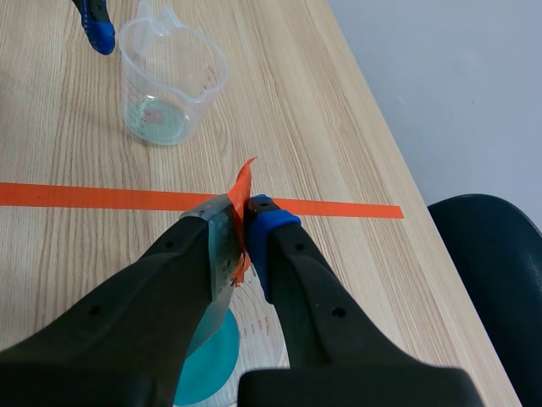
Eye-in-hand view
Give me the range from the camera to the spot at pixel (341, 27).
85.7cm
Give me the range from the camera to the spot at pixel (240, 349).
27.1cm
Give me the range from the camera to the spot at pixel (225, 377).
23.6cm
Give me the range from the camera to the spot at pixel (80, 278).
24.3cm
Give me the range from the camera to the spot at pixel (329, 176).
43.6cm
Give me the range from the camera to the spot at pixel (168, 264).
8.0cm
